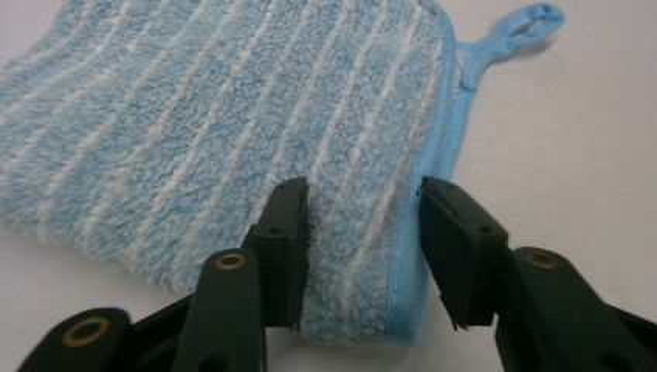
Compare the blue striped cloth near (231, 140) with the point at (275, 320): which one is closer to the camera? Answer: the point at (275, 320)
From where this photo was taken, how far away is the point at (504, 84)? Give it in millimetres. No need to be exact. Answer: 149 millimetres
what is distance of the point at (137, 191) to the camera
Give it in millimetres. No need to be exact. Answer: 95 millimetres
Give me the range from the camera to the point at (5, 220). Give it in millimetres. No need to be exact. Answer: 105 millimetres
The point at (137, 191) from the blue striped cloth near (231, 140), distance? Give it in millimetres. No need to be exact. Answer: 36 millimetres
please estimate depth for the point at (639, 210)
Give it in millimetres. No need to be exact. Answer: 127 millimetres
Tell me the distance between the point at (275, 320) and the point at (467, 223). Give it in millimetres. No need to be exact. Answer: 46 millimetres
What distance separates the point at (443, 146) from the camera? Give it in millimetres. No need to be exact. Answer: 130 millimetres
